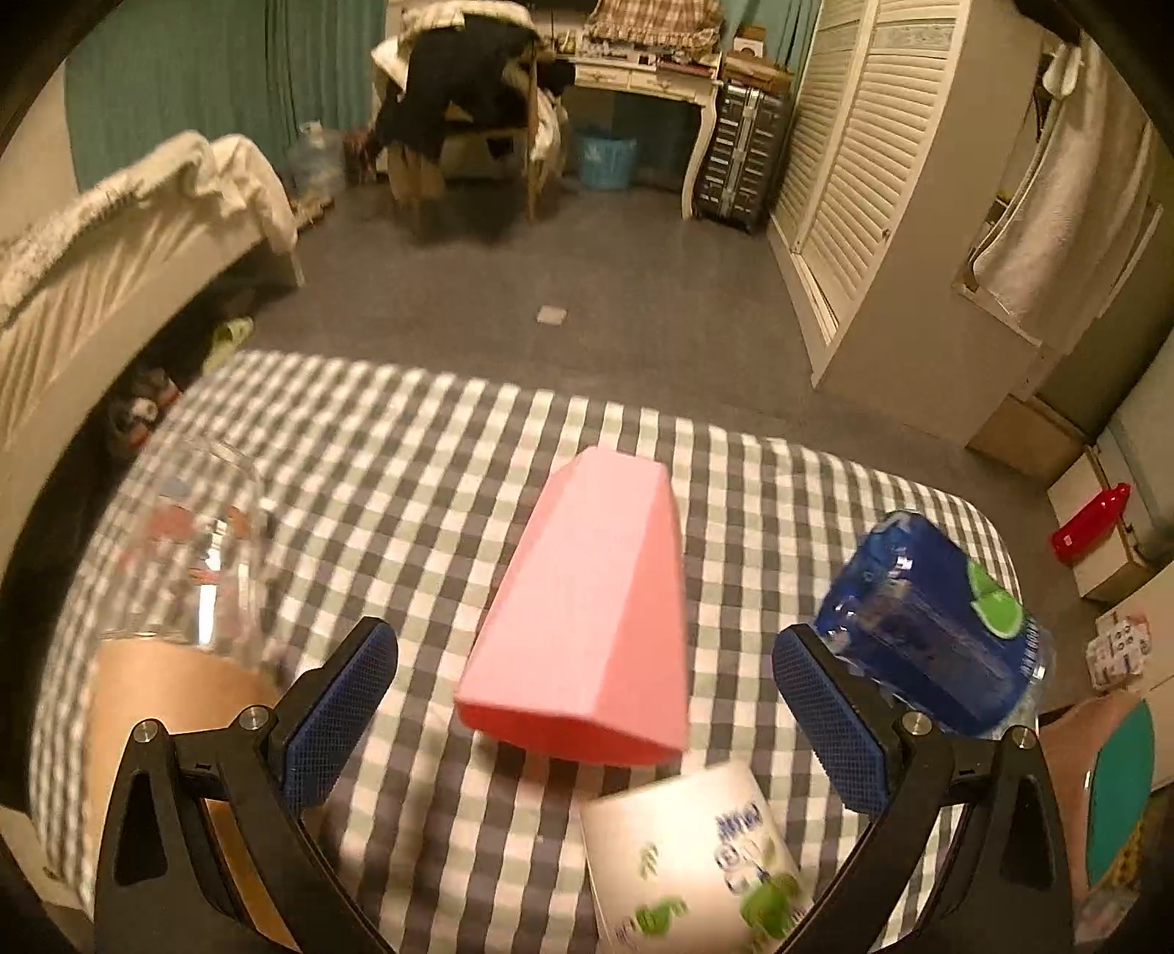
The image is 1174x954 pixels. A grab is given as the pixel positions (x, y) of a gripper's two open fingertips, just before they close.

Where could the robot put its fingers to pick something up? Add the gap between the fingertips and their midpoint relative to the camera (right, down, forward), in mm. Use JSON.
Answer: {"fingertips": [[467, 582], [704, 609]], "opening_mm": 78, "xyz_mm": [0, 34, 141]}

